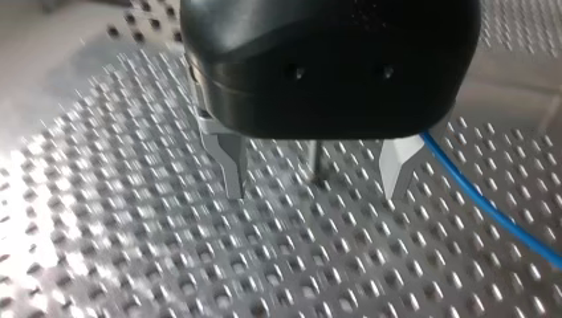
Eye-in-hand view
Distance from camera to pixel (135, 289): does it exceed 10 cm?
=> yes
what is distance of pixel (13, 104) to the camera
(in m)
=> about 0.316 m
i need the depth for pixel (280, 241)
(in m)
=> about 0.230 m
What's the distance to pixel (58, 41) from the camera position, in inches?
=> about 15.8 in
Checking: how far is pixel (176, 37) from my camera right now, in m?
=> about 0.381 m
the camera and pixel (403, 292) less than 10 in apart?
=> yes
